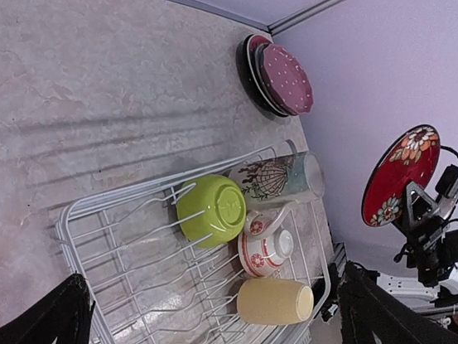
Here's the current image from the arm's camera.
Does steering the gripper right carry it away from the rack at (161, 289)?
Yep
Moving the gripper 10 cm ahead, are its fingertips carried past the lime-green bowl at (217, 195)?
Nope
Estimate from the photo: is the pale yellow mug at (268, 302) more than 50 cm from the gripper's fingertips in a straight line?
Nope
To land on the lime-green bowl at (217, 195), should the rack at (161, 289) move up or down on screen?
Up
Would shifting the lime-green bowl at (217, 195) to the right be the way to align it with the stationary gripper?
Nope
